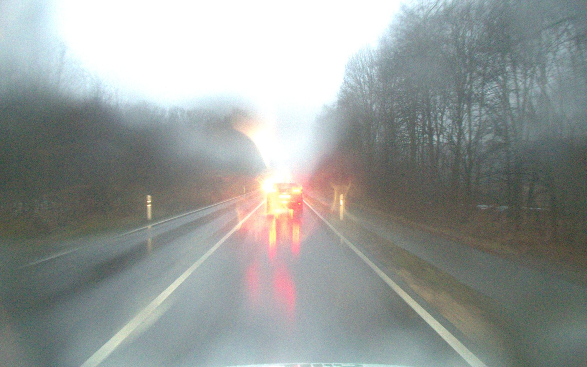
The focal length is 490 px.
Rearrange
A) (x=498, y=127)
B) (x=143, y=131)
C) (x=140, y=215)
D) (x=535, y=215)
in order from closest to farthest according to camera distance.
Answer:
(x=535, y=215) < (x=140, y=215) < (x=498, y=127) < (x=143, y=131)

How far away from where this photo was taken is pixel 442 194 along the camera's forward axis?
109ft

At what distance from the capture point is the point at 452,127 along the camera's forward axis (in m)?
31.1

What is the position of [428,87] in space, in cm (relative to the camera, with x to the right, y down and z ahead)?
(1008, -692, 3832)

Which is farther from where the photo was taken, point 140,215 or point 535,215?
point 140,215

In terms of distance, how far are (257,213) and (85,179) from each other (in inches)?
685

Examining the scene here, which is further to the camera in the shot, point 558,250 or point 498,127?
point 498,127

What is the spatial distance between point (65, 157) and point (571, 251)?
2866 centimetres

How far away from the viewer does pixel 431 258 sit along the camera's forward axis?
10.5 metres

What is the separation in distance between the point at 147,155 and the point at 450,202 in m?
24.7

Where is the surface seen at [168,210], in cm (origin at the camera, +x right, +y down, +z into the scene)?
(-551, 122, 2097)

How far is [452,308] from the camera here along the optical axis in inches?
257

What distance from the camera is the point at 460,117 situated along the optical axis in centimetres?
3306

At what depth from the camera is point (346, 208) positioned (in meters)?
21.1

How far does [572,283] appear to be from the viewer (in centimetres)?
907

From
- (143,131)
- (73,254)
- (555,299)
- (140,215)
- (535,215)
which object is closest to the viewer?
(555,299)

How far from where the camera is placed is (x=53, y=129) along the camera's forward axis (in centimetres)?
2831

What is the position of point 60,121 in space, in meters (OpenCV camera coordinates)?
(-13.70, -3.26, 28.49)

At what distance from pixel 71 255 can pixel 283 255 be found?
40.1 ft

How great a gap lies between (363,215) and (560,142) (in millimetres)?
7914

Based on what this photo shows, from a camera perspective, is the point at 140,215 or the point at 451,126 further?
the point at 451,126

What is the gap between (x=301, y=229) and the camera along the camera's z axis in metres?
22.8

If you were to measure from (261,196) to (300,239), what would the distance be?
8.54 feet
